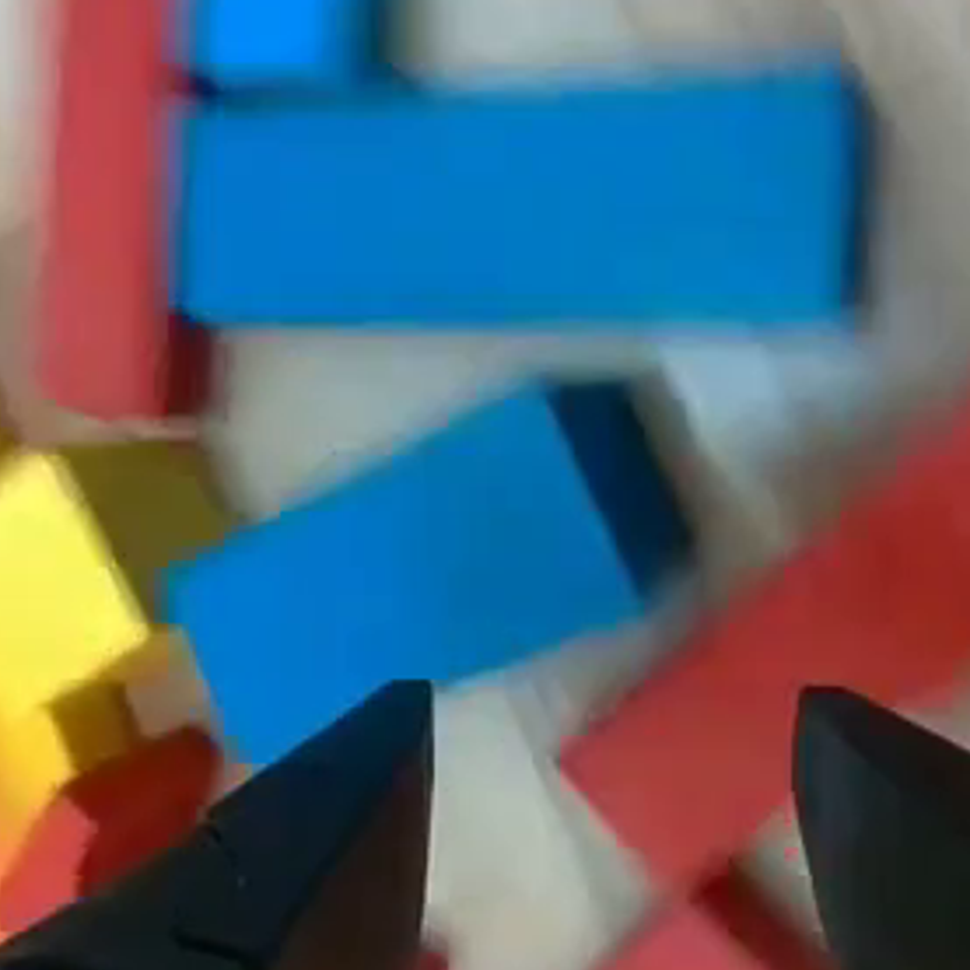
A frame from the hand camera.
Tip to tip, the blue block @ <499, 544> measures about 67 millimetres.
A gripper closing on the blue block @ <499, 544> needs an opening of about 28 millimetres.
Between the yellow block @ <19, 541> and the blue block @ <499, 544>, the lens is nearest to the blue block.
